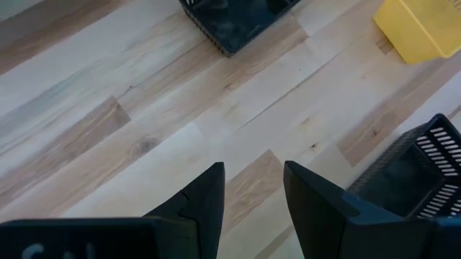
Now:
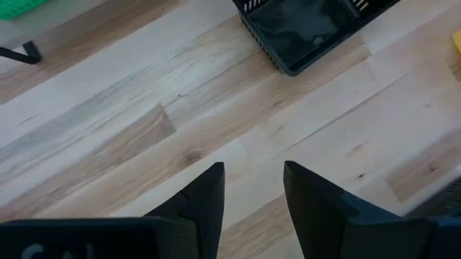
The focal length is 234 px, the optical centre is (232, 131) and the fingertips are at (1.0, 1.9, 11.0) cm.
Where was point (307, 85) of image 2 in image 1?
[254, 67]
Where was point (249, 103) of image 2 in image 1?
[201, 87]
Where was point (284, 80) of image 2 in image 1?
[231, 63]
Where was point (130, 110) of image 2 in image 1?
[81, 104]
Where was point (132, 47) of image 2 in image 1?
[81, 43]
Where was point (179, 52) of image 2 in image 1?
[129, 45]
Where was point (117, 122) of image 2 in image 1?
[68, 117]
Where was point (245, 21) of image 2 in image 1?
[189, 13]
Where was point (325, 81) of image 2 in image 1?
[270, 62]
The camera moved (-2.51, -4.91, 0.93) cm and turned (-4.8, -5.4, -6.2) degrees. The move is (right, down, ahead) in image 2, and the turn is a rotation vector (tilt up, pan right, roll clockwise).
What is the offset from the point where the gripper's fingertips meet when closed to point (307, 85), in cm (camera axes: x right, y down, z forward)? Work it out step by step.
Match in image 1: (254, 67)
Lens distortion: small
Without the rotation = (254, 67) rotated by (4.8, 5.4, 6.2) degrees = (286, 48)
Disparity in y = 48 - 85 = -37 px
Pixels from centre = 48 - 131 = -83 px
Depth = (focal length · move down - pixels from centre · move ahead) / disparity = (234 · (-4.91) - (-83) · 0.93) / (-37) = (-1148.94 - (-77.19)) / (-37) = -1071.75 / (-37) = 29.0 cm
Right of the camera = (x - centre x) · depth / focal length = (307 - 232) · 29.0 / 234 = 9.3 cm
Down from the camera = (y - centre y) · depth / focal length = (85 - 131) · 29.0 / 234 = -5.7 cm
Offset = (right, down, depth) - fingertips = (9.3, -5.7, 29.0) - (1.0, 1.9, 11.0) = (8.3, -7.6, 18.0) cm
Between the fingers? no
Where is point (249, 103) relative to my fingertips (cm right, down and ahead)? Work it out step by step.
Match in image 1: (201, 87)
Lens distortion: small
Without the rotation = (201, 87) rotated by (4.8, 5.4, 6.2) degrees = (229, 65)
Disparity in y = 65 - 103 = -38 px
Pixels from centre = 65 - 131 = -66 px
Depth = (focal length · move down - pixels from centre · move ahead) / disparity = (234 · (-4.91) - (-66) · 0.93) / (-38) = (-1148.94 - (-61.38)) / (-38) = -1087.56 / (-38) = 28.6 cm
Right of the camera = (x - centre x) · depth / focal length = (249 - 232) · 28.6 / 234 = 2.1 cm
Down from the camera = (y - centre y) · depth / focal length = (103 - 131) · 28.6 / 234 = -3.4 cm
Offset = (right, down, depth) - fingertips = (2.1, -3.4, 28.6) - (1.0, 1.9, 11.0) = (1.1, -5.3, 17.6) cm
Between the fingers? no
